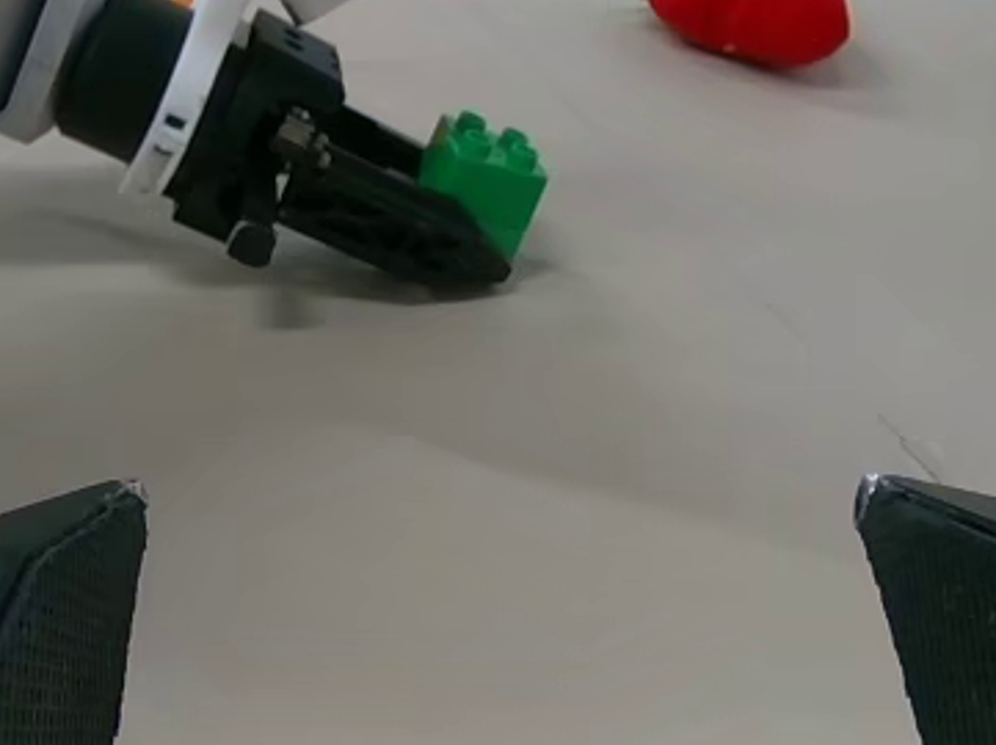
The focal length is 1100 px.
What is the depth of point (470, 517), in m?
0.26
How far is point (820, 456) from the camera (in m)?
0.29
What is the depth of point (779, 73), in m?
0.51
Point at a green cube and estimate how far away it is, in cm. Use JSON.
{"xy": [498, 177], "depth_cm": 32.1}
